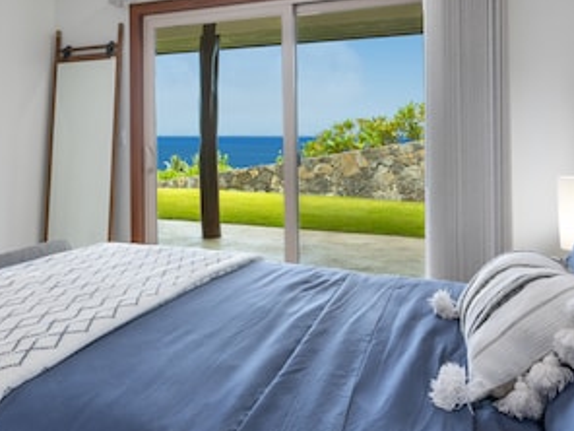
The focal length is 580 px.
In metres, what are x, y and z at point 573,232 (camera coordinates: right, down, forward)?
(1.25, 0.05, 2.88)

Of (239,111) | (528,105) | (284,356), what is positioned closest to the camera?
(284,356)

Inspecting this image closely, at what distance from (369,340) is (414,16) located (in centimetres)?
254

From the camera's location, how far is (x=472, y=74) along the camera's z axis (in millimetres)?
3218

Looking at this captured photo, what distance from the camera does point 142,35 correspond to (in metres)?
3.94

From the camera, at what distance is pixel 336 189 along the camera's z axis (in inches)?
149

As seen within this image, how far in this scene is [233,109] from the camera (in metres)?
3.91

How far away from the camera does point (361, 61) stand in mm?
3642

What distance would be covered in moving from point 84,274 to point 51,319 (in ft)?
1.69

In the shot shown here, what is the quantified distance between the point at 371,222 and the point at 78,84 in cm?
224

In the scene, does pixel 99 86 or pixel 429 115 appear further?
pixel 99 86

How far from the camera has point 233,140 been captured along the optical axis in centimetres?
395

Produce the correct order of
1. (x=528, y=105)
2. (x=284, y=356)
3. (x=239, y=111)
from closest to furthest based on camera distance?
(x=284, y=356) → (x=528, y=105) → (x=239, y=111)

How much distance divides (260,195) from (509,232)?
148 centimetres

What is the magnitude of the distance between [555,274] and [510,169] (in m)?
2.00

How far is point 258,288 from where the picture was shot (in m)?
1.97

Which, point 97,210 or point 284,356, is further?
point 97,210

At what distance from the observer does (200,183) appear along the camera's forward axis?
4.11m

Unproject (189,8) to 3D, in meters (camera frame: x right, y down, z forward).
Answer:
(-0.67, -1.42, 3.79)

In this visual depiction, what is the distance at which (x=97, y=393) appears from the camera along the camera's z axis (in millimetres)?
1120

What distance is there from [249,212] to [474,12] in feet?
6.01

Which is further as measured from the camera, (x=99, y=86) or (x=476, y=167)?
(x=99, y=86)

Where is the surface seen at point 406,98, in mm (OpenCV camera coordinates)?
(693, -714, 3578)
